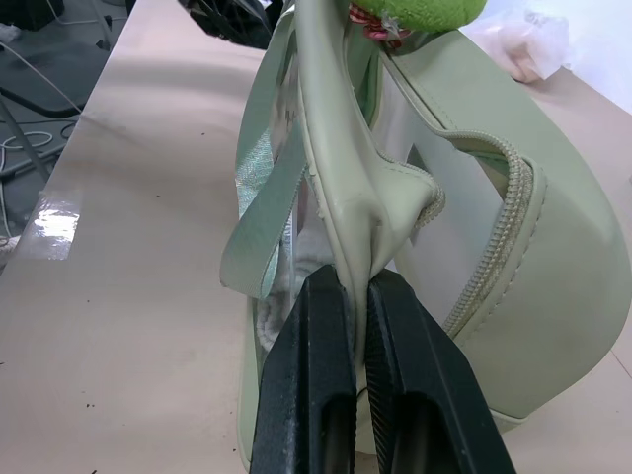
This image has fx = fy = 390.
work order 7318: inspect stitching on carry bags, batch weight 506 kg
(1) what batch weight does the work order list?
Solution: the work order lists a batch weight of 506 kg.
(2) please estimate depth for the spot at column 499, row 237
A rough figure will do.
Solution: 8 cm
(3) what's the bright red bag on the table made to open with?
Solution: the bag is actually pale green, not bright red, and it opens with a zip.
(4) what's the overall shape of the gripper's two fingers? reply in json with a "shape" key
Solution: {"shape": "long and tapered"}
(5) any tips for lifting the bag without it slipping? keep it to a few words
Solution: grip firmly, lift slowly, keep it upright
